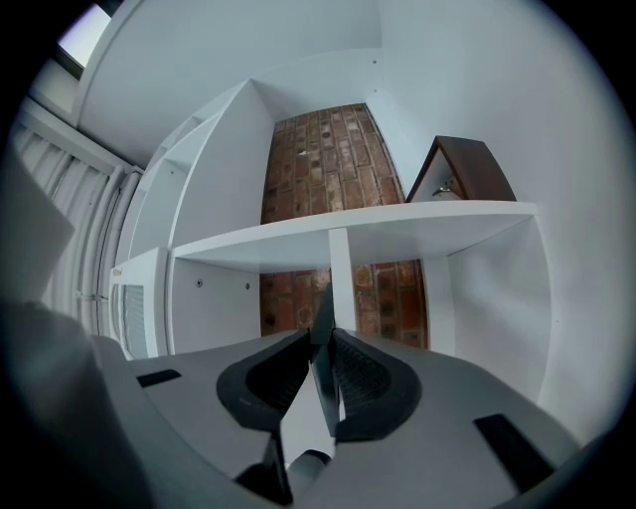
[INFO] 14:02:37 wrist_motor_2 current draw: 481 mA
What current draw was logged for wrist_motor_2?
481 mA
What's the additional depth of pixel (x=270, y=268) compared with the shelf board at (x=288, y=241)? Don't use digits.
sixteen centimetres
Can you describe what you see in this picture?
Your black-tipped gripper points at a white shelving unit in front of a brick surface, with a brown open-fronted box sitting on the shelf at right and a white ribbed radiator at left.
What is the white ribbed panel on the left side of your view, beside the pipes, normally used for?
Heating a room
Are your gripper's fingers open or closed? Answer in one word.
Closed
